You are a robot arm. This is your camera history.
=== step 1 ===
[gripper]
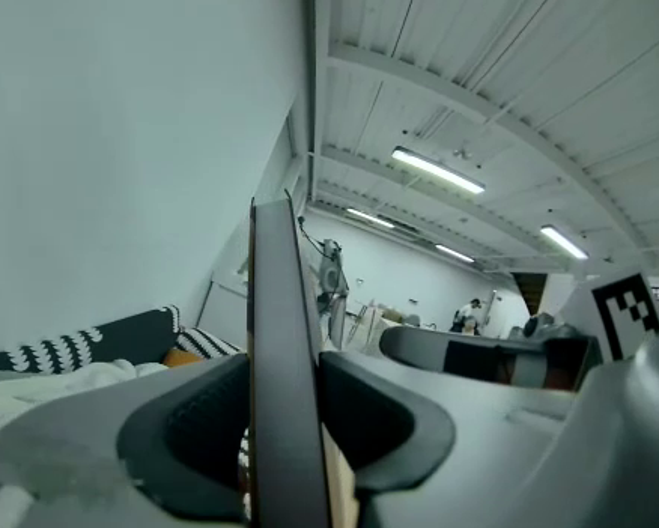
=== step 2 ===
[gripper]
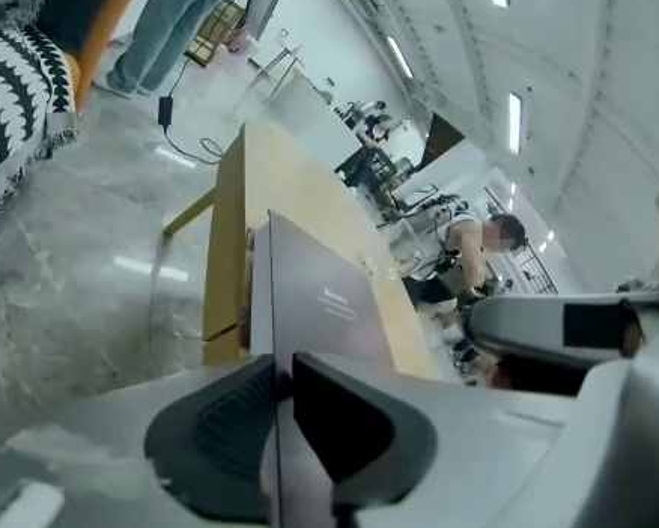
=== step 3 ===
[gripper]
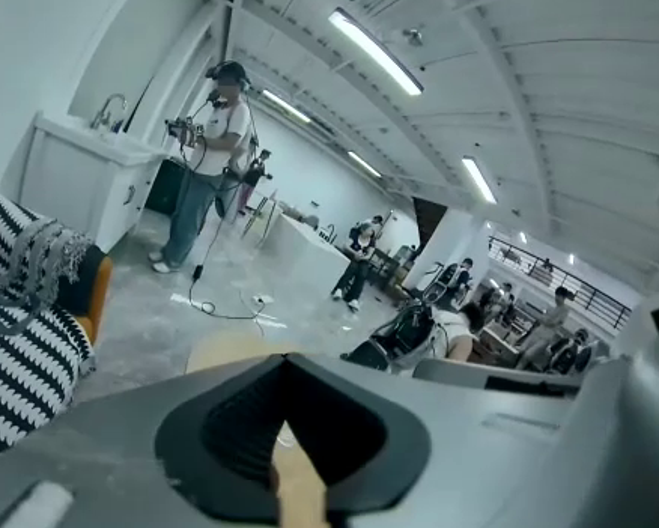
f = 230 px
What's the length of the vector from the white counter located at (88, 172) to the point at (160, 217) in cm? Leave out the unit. 168.4
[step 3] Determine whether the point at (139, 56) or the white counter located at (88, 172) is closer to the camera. white counter located at (88, 172)
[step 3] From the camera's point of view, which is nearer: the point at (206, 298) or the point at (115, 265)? point at (115, 265)
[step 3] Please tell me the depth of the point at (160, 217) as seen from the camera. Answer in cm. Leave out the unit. 199.4
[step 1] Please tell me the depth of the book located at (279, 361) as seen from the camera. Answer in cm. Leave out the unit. 10.7
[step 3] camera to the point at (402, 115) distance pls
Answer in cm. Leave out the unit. 289.6
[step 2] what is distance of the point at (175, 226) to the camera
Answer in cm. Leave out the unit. 53.0
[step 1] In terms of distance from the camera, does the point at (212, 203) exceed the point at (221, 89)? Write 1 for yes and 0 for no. 1
